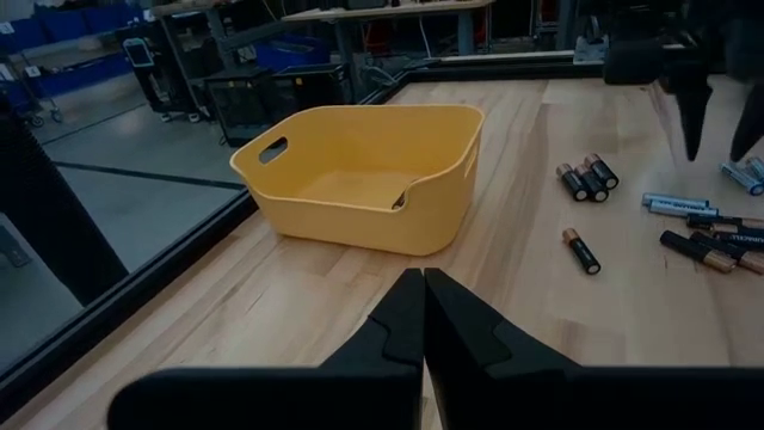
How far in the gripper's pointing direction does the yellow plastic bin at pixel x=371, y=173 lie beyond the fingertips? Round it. 32 cm.
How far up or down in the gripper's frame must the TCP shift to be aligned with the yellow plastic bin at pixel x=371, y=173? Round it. Down 4 cm.
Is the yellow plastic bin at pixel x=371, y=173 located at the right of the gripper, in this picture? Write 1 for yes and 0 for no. 0
